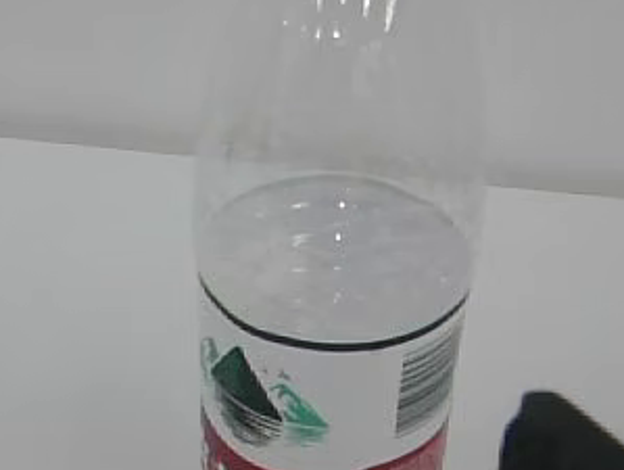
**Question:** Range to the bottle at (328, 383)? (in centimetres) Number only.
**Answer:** 21.5

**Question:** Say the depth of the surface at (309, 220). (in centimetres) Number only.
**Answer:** 20.1

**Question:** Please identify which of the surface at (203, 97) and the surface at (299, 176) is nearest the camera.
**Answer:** surface at (299, 176)

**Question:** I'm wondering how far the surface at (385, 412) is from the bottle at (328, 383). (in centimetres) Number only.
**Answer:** 1.6

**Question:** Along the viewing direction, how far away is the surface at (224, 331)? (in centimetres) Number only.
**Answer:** 22.0

